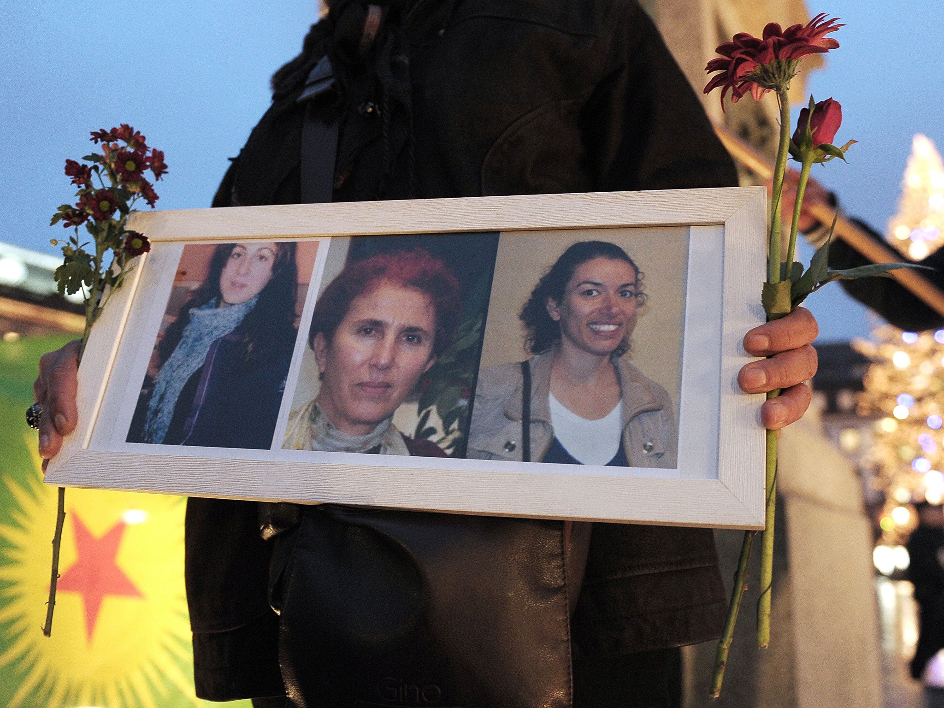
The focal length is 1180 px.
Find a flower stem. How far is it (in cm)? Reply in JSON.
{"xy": [60, 510], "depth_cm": 89.7}
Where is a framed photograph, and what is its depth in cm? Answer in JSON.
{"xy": [436, 357], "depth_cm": 83.3}
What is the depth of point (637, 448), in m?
0.767
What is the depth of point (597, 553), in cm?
88.4
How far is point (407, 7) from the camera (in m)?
1.038
